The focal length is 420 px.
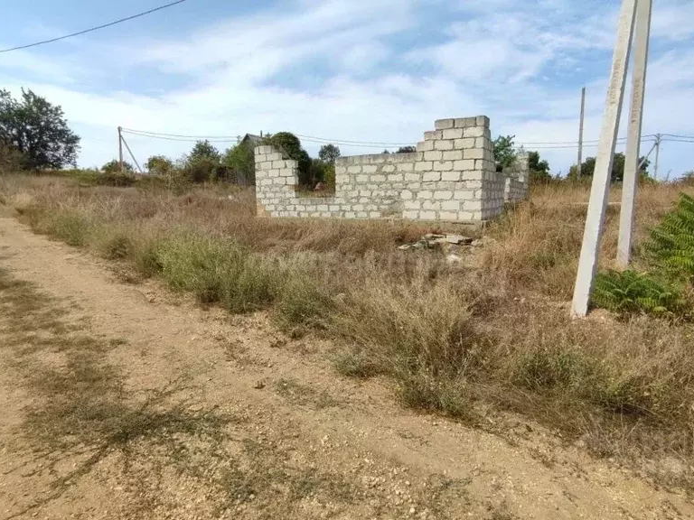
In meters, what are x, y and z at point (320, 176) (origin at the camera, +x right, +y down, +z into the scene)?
(-1.25, -3.96, 19.86)

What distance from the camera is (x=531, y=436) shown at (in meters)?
2.34

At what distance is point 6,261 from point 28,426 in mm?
5849

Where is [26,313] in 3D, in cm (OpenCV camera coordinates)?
(-333, 56, 440)

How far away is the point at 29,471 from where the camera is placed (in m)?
2.04

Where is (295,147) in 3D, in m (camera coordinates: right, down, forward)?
(-2.94, -6.40, 23.87)

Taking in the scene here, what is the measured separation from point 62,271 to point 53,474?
17.2 feet

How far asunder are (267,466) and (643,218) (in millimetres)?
8946

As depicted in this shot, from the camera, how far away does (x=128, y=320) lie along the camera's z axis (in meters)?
4.29

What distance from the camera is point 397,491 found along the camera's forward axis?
1933 mm

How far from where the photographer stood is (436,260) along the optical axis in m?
6.16

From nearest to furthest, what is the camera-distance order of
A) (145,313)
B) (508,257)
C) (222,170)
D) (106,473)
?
(106,473) < (145,313) < (508,257) < (222,170)

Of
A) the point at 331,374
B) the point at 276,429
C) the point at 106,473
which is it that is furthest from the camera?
the point at 331,374

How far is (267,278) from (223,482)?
9.97 feet

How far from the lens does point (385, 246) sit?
290 inches

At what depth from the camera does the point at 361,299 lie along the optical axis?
12.4ft

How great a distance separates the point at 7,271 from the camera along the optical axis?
618cm

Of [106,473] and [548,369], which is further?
[548,369]

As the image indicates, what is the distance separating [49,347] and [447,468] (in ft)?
11.1

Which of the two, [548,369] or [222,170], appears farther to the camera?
[222,170]

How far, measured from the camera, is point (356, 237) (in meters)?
7.66

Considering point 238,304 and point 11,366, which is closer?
point 11,366

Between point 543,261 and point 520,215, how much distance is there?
2.88 metres
